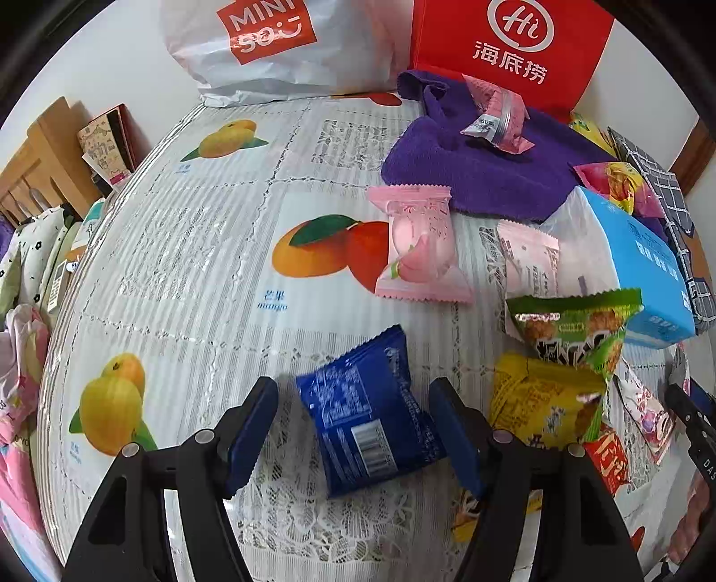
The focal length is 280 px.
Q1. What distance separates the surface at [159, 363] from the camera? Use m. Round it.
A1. 0.12 m

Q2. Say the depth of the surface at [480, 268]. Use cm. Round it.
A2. 15 cm

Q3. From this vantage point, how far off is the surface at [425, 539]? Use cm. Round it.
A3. 9 cm

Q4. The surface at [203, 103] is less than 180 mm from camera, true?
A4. no

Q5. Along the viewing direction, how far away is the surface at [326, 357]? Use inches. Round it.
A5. 5 in

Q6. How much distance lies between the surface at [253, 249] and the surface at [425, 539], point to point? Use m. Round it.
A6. 0.18 m

